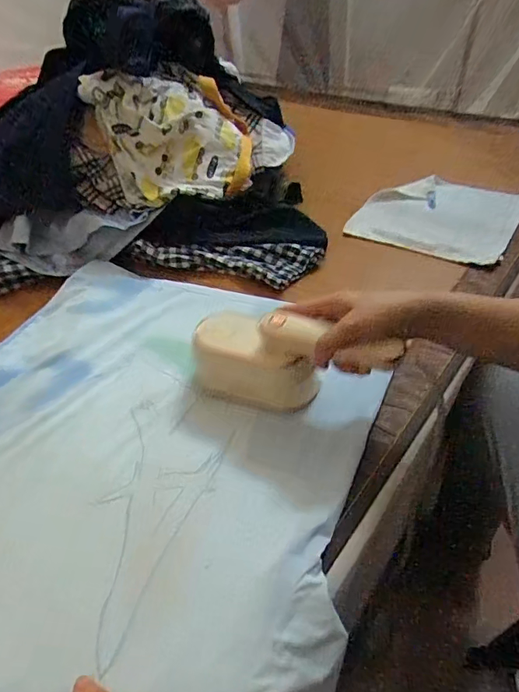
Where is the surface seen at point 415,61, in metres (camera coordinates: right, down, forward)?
(0.396, -0.719, 1.206)

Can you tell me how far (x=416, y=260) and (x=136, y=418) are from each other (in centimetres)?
47.1

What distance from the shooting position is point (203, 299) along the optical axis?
65.0cm

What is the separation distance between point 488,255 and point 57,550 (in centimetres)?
64.7

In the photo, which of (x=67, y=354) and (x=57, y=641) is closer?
(x=57, y=641)

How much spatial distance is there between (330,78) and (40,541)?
1149 millimetres

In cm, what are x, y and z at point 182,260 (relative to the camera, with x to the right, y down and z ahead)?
(-11.5, -12.7, 69.9)

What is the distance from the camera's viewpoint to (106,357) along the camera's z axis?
1.869 feet

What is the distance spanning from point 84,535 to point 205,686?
17.2 centimetres

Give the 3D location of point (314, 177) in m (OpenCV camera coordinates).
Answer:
(0.126, -0.384, 1.078)

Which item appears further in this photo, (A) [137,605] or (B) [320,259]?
(B) [320,259]

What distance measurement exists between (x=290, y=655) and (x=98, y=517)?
21.2cm

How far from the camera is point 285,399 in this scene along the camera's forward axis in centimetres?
50.3

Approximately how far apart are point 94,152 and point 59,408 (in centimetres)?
40.1

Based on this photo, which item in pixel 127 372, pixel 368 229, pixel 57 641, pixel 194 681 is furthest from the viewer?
pixel 368 229

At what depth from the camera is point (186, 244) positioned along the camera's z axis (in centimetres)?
72.4

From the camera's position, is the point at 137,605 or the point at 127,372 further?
the point at 127,372

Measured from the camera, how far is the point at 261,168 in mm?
821

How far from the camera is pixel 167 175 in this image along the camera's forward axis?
705mm

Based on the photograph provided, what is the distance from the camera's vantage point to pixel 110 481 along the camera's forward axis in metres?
0.45

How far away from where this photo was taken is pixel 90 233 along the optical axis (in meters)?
0.69

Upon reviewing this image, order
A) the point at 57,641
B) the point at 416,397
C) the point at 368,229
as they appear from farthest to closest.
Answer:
the point at 368,229 > the point at 416,397 > the point at 57,641

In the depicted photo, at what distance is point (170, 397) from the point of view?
52.7 centimetres
